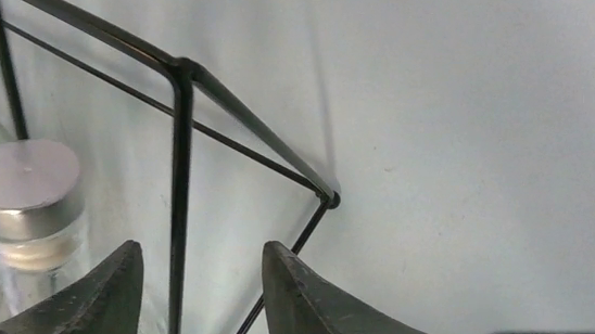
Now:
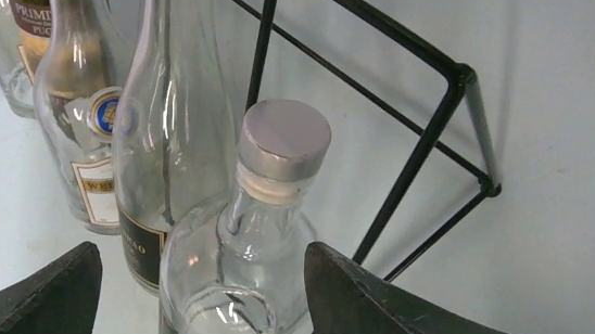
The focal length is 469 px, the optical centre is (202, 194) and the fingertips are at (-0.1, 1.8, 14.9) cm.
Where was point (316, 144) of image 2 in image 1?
[59, 187]
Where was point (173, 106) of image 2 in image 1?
out of view
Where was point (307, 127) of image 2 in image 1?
[46, 167]
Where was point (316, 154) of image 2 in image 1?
[66, 195]
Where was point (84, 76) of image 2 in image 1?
out of view
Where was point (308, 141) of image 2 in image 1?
[49, 184]
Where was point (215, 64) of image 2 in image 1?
out of view
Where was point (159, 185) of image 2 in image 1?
out of view
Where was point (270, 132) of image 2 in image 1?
[0, 184]
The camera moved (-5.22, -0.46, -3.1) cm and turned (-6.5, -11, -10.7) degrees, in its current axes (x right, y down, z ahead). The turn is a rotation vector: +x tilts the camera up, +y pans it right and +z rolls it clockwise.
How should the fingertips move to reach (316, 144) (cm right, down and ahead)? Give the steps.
In image 1: (59, 187)
Lens distortion: small
Without the rotation = (59, 187) rotated by (6.5, 11, 10.7) degrees = (160, 117)
Disparity in x = 160 − 316 = -156 px
Pixels from centre = 160 − 202 = -42 px
Depth = (focal length × move right − pixels from centre × move ahead) ÷ disparity = (469 × (-5.22) − (-42) × (-3.1)) ÷ (-156) = (-2448.18 − 130.2) ÷ (-156) = -2578.38 ÷ (-156) = 16.5 cm
Right of the camera = (x − centre x) × depth ÷ focal length = (316 − 202) × 16.5 ÷ 469 = 4.0 cm
Down from the camera = (y − centre y) × depth ÷ focal length = (144 − 194) × 16.5 ÷ 469 = -1.8 cm
Offset = (right, down, depth) − fingertips = (4.0, -1.8, 16.5) − (-0.1, 1.8, 14.9) = (4.1, -3.6, 1.6) cm
Is that point where the fingertips would close? no
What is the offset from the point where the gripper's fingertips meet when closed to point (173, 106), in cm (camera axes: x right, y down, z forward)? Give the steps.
In image 1: out of view, so can't triangulate
Depth by eye ≈ 24.5 cm
Right of the camera = (x − centre x) × depth ÷ focal length = (173 − 202) × 24.5 ÷ 469 = -1.5 cm
Down from the camera = (y − centre y) × depth ÷ focal length = (106 − 194) × 24.5 ÷ 469 = -4.6 cm
Offset = (right, down, depth) − fingertips = (-1.5, -4.6, 24.5) − (-0.1, 1.8, 14.9) = (-1.4, -6.4, 9.6) cm
Is that point where the fingertips would close? no
